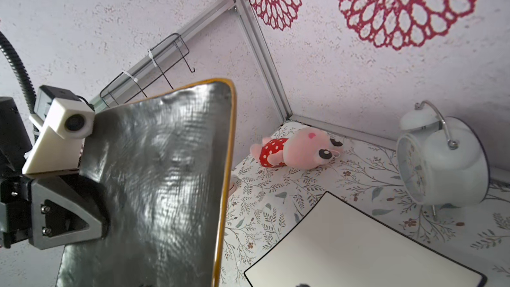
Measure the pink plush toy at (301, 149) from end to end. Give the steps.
True size ≈ 18.6 cm
Endpoints: (258, 160), (337, 141)
Size in pixels = √((337 − 258)² + (160 − 141)²) = 81 px
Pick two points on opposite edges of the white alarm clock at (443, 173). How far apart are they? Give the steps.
True size ≈ 10.8 cm
Endpoints: (443, 116), (443, 204)
Size in pixels = 204 − 116 = 88 px
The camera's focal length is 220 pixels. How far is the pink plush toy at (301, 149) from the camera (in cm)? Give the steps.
Depth = focal length × true size ÷ size in pixels = 220 × 18.6 ÷ 81 = 50.5 cm
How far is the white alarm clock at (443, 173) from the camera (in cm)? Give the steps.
Depth = focal length × true size ÷ size in pixels = 220 × 10.8 ÷ 88 = 27.0 cm
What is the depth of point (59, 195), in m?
0.202
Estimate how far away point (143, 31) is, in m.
0.535
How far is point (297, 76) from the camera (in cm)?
61.2
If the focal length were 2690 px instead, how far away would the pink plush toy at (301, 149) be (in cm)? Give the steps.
Depth = focal length × true size ÷ size in pixels = 2690 × 18.6 ÷ 81 = 617.7 cm
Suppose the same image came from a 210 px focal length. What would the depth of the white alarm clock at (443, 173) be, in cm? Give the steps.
Depth = focal length × true size ÷ size in pixels = 210 × 10.8 ÷ 88 = 25.8 cm
